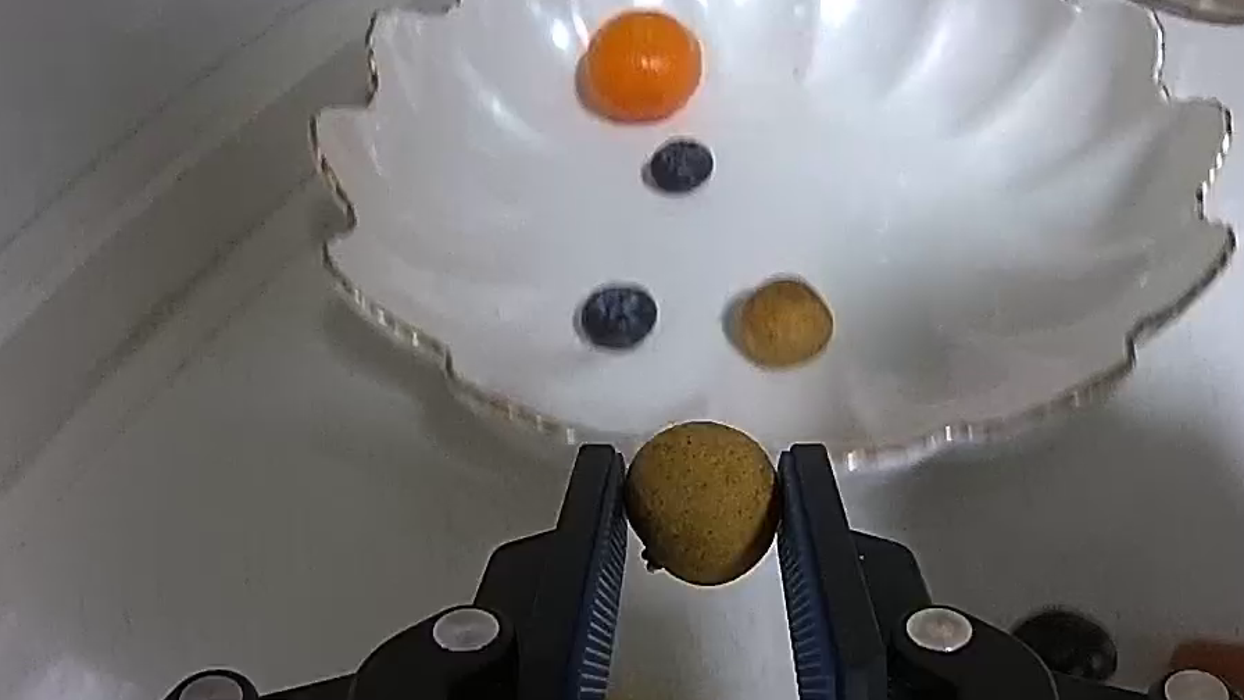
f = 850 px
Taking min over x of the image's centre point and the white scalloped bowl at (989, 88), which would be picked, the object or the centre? the centre
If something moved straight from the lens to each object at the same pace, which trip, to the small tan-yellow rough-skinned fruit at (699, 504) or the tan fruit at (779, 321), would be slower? the tan fruit
